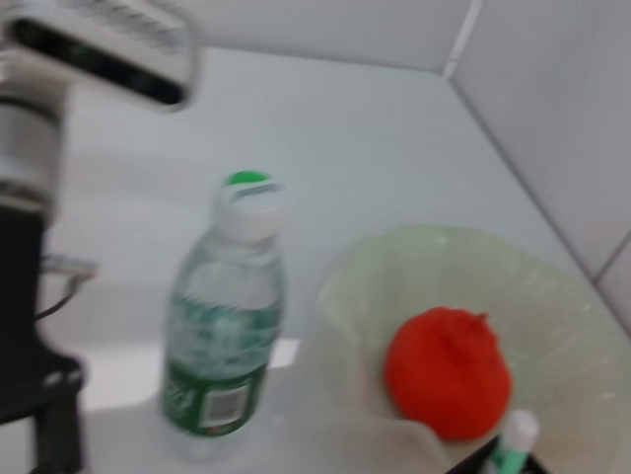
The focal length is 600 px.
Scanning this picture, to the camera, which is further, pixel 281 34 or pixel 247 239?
pixel 281 34

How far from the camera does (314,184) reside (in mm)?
583

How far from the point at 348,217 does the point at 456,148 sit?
0.210 metres

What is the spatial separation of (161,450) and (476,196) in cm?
41.5

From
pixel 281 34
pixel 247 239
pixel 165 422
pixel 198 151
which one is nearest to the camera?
pixel 247 239

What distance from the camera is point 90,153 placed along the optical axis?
0.543 meters

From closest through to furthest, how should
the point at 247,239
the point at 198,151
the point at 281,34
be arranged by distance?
the point at 247,239 < the point at 198,151 < the point at 281,34

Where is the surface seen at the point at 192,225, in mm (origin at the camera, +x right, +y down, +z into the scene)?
(-109, -11, 502)

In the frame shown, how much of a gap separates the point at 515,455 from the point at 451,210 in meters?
0.364

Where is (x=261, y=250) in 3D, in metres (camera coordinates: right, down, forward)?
(-0.027, 0.005, 0.268)

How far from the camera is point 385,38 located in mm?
798

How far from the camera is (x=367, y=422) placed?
39.6 centimetres

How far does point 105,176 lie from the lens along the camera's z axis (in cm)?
52.5

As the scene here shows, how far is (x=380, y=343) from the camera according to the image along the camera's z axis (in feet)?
1.409

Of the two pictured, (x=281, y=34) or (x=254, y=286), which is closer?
(x=254, y=286)

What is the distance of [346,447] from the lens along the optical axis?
1.243 ft

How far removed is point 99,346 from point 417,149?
414 mm

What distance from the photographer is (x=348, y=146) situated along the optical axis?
649 millimetres

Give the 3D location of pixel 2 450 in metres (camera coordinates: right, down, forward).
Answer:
(-0.176, 0.117, 0.331)

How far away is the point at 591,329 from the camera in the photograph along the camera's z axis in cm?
44.2

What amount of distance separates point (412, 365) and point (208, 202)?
0.799ft

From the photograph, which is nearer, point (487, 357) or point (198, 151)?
point (487, 357)

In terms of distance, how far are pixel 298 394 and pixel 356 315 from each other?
6.9 centimetres
